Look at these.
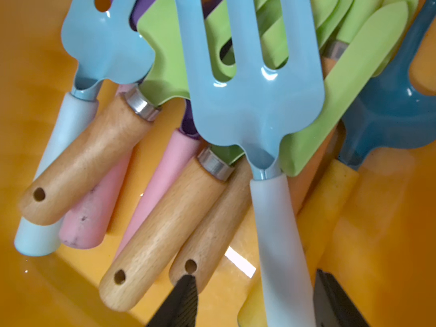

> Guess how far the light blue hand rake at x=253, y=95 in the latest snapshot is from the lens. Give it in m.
0.129
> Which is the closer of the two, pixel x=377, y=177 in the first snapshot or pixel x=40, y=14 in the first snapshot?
pixel x=377, y=177 in the first snapshot
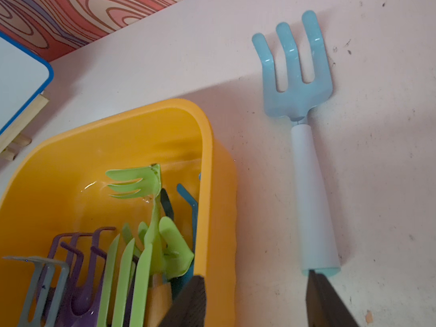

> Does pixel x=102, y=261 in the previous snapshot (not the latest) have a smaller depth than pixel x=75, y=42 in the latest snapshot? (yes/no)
yes
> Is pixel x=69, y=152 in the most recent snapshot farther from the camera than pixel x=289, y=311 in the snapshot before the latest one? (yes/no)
yes
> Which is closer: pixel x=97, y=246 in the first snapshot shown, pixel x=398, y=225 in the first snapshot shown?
pixel x=398, y=225 in the first snapshot shown
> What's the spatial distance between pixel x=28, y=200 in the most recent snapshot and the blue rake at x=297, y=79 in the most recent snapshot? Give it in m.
0.300
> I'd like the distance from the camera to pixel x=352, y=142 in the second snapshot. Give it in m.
0.197
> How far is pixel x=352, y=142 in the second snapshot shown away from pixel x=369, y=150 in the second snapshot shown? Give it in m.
0.014
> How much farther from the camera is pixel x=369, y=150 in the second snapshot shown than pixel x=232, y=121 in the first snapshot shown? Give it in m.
0.055
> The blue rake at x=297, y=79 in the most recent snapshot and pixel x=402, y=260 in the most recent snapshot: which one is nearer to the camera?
pixel x=402, y=260 in the most recent snapshot
